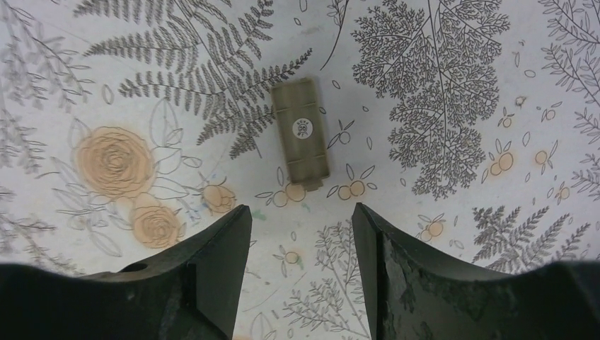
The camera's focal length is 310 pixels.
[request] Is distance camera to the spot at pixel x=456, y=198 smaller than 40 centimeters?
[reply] Yes.
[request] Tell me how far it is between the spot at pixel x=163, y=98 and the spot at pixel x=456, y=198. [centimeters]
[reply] 18.0
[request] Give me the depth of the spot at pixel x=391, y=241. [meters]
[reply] 0.094
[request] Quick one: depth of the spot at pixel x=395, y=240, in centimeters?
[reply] 9.6
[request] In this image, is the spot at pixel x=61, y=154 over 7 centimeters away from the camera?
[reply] Yes.
